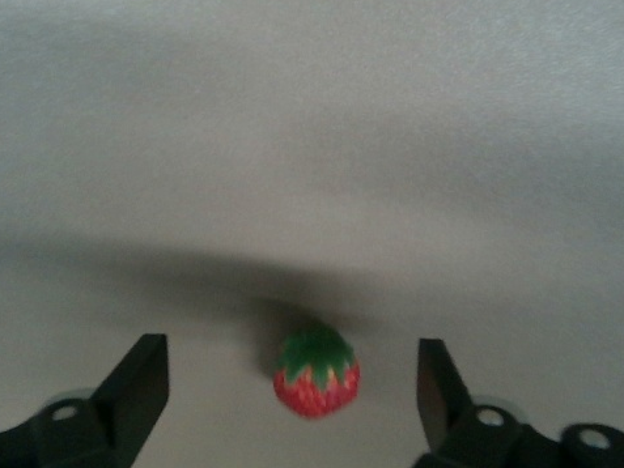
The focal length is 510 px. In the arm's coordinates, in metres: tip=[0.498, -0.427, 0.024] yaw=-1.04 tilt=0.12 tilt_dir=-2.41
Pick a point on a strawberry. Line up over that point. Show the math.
Strawberry: at (318, 373)
Spot straight below the gripper: (293, 354)
Gap right in the picture ≈ 0.008 m
Gap up in the picture ≈ -0.004 m
Picture right, in the arm's axes = (cos(yaw), sin(yaw)) = (cos(-1.04), sin(-1.04)) = (0.506, -0.862)
Picture up, in the arm's axes = (-sin(yaw), cos(yaw)) = (0.862, 0.506)
Move = gap right * picture right + gap up * picture up = 0.008 * (0.506, -0.862) + (-0.004) * (0.862, 0.506) = (0.001, -0.009) m
Target = tip + move = (0.498, -0.427) + (0.001, -0.009) = (0.499, -0.436) m
Distance to move = sqrt(0.001^2 + (-0.009)^2) = 0.009 m
Already lined up (within 0.02 m)? 0.009 < 0.02, so yes
